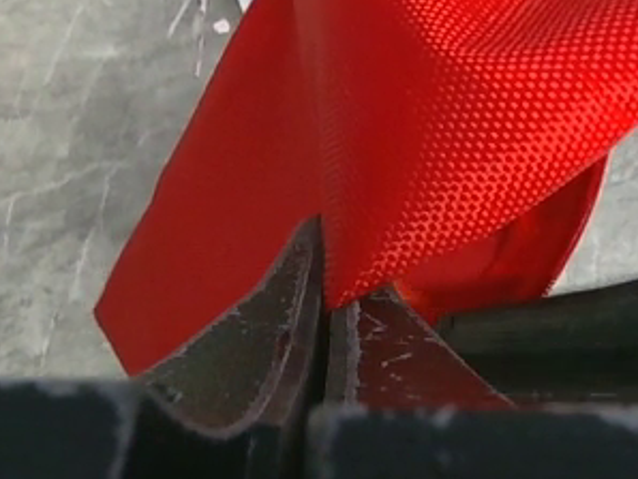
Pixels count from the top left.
Which is nearer to the camera, would you say: pixel <519, 118> or pixel <467, 420>? Answer in a sentence. Of pixel <519, 118> and pixel <467, 420>, the one in front from the camera's view is pixel <467, 420>.
How much more remote from the camera is pixel <125, 5> than the red pouch near <463, 31>? Answer in a sentence. From the viewpoint, pixel <125, 5> is farther than the red pouch near <463, 31> by approximately 18.6 centimeters.
Judge whether pixel <320, 308> lies more than 20 centimeters away from the camera. Nope.
distance from camera to pixel <110, 78>? Answer in a sentence. From the lens, pixel <110, 78> is about 30.0 centimeters away.
Roughly how far is pixel <467, 420> from the red pouch near <463, 31> in the actual scene? Answer in a sentence. As the crow flies, pixel <467, 420> to the red pouch near <463, 31> is 8.6 centimeters.
